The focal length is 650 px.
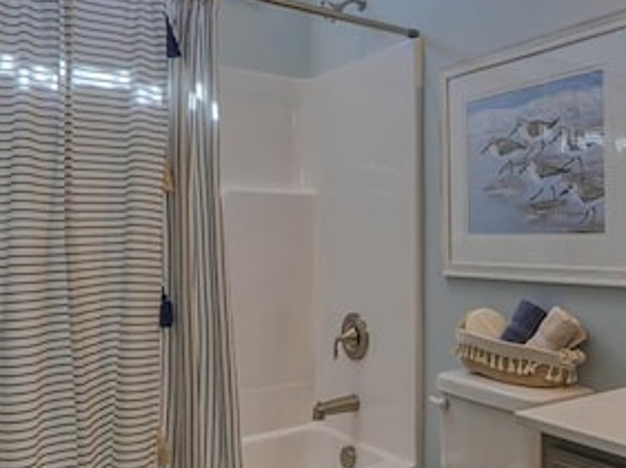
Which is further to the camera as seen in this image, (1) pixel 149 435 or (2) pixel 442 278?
(2) pixel 442 278

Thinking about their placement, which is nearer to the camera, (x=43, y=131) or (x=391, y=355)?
(x=43, y=131)

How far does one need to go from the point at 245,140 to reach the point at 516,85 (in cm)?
137

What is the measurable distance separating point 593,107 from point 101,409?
57.5 inches

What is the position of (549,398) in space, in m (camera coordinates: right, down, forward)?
(0.58, 0.40, 1.48)

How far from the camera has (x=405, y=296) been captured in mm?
2263

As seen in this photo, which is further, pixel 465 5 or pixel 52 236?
pixel 465 5

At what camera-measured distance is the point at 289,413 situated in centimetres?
277

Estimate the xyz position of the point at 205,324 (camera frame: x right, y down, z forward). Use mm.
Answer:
(-271, 251, 1837)

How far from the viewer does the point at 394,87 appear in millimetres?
2348

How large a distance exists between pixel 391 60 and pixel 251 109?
75cm

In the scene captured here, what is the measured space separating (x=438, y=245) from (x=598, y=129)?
2.40ft

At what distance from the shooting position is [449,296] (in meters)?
2.09

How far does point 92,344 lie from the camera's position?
172 centimetres

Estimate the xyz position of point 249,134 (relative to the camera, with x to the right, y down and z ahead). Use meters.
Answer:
(-0.24, -0.42, 2.88)

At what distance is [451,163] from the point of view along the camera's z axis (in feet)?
6.76

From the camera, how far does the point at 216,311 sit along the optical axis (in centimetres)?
184

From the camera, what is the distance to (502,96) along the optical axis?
1855 mm

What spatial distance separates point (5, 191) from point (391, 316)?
49.5 inches

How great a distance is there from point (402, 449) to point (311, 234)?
1025 mm

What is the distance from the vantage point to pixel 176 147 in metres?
1.84
